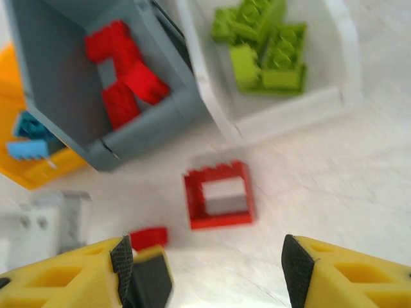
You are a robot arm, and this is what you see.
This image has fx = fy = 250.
Tell the distance of the fingers tips to the white container at (282, 112). Reply in plain English.
Answer:
Looks like 0.161 m.
I need to line up with the grey-blue container at (155, 123). How far sideways? Reply in plain English.
Answer:
About 0.049 m left, I think.
how far in front of the tool tip is the grey-blue container at (155, 123), along the approach
Reply in plain English.
Answer:
Something like 0.170 m.
